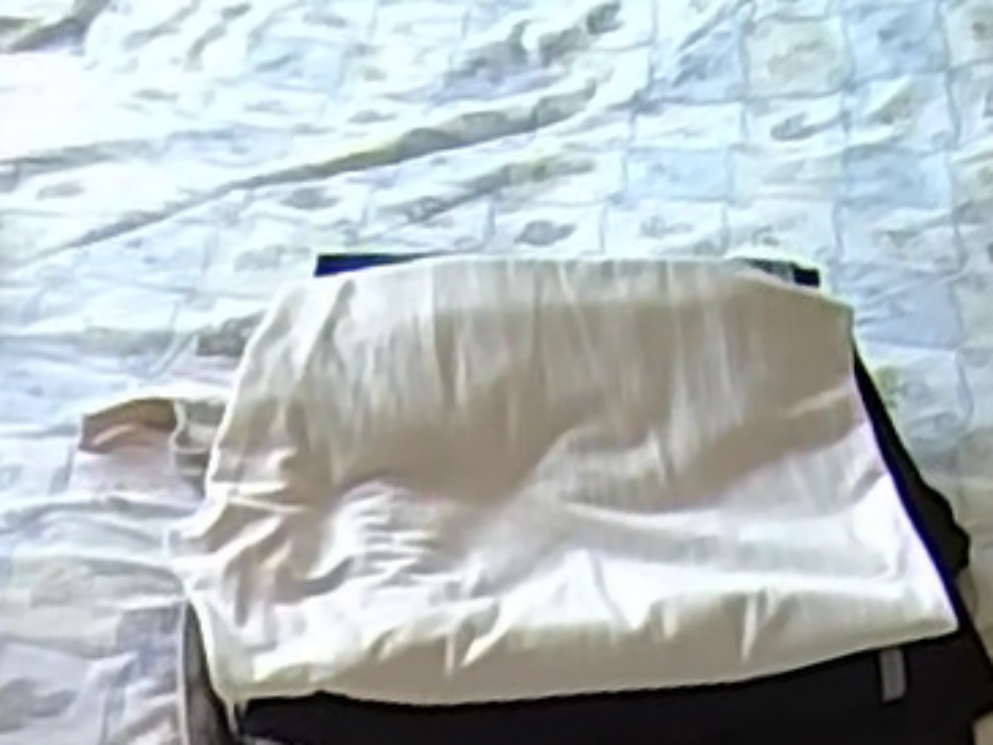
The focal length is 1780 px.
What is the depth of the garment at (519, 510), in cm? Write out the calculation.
Edges: (172, 564), (904, 505)
Physical size ≈ 31.8 cm
Size in pixels = sqrt((904 - 172)^2 + (564 - 505)^2) = 734 px
Distance = focal length * physical size / size in pixels = 1780 * 31.8 / 734 = 77.1 cm
